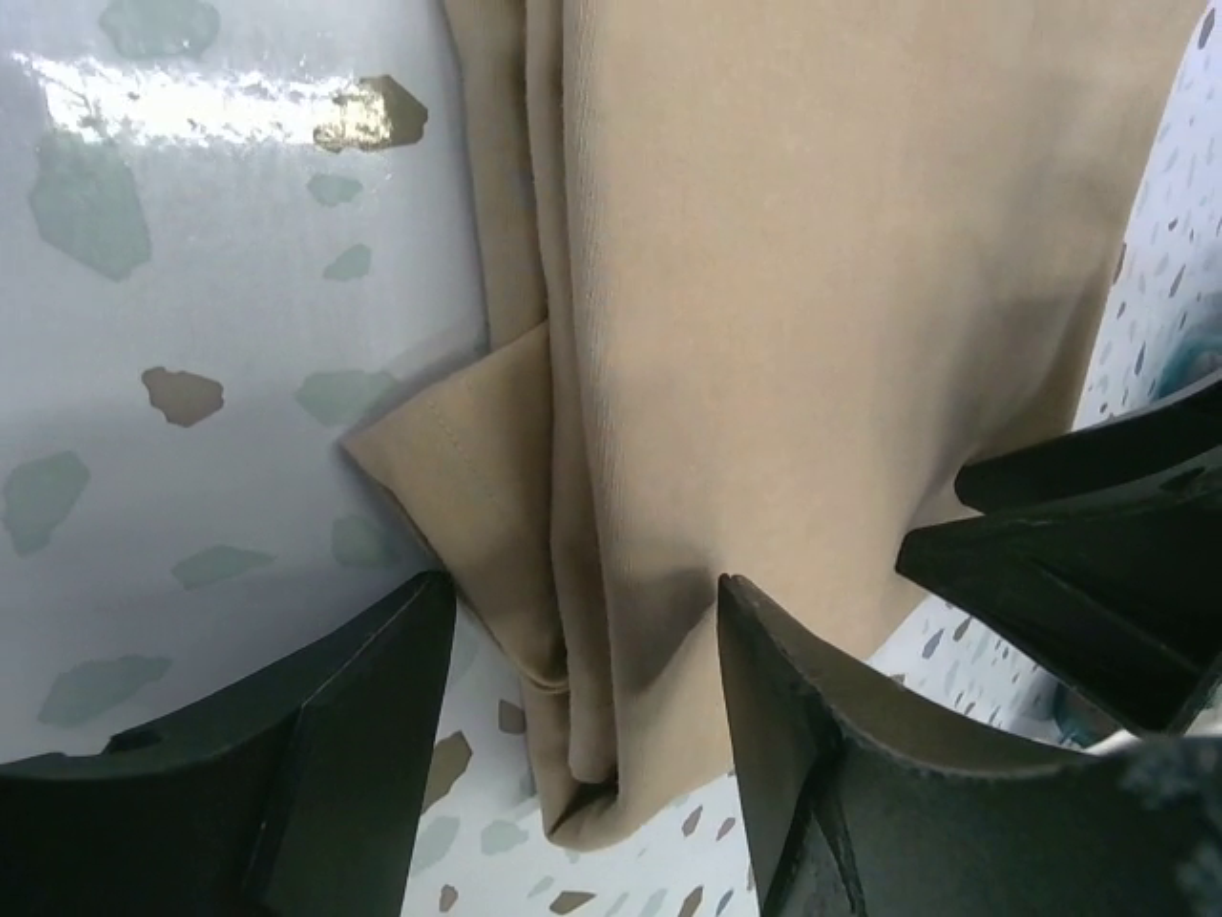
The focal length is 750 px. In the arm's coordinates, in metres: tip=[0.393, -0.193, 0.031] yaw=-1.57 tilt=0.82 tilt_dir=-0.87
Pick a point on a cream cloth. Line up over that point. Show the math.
Cream cloth: at (808, 230)
Where the gripper would land: (582, 587)
Offset right in the picture ≈ 0.059 m
Offset up in the picture ≈ 0.067 m
Picture right, in the arm's axes = (cos(yaw), sin(yaw)) = (cos(-1.57), sin(-1.57)) = (0.001, -1.000)
Picture up, in the arm's axes = (-sin(yaw), cos(yaw)) = (1.000, 0.001)
Move = offset right · picture right + offset up · picture up = 0.059 · (0.001, -1.000) + 0.067 · (1.000, 0.001) = (0.067, -0.059) m
Goal = tip + move = (0.393, -0.193) + (0.067, -0.059) = (0.460, -0.252) m
Distance to move = √(0.067² + (-0.059)²) = 0.089 m
Already lined up (within 0.02 m)? 0.089 ≥ 0.02, so no
